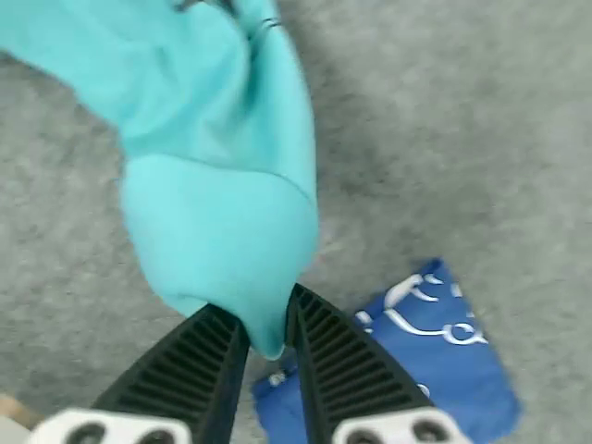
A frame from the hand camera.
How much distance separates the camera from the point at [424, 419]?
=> That's 7.5 cm.
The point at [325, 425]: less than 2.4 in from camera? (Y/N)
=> N
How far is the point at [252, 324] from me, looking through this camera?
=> Estimated at 12.3 cm.
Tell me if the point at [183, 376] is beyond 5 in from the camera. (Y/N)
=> N
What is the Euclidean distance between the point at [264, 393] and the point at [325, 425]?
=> About 21.8 cm apart.
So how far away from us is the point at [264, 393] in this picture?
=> Its depth is about 28.0 cm.
